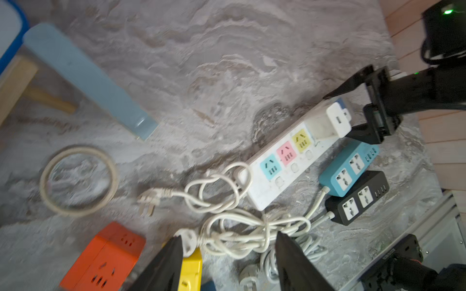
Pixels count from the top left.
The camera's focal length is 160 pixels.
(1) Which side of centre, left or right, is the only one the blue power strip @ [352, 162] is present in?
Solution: right
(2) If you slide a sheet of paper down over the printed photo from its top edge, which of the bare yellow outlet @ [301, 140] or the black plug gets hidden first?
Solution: the bare yellow outlet
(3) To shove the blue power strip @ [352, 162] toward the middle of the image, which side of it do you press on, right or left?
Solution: right
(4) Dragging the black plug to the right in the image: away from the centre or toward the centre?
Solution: away from the centre
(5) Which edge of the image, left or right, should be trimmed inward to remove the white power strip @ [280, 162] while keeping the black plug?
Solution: left
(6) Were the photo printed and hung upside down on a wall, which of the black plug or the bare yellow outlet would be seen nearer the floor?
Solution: the bare yellow outlet
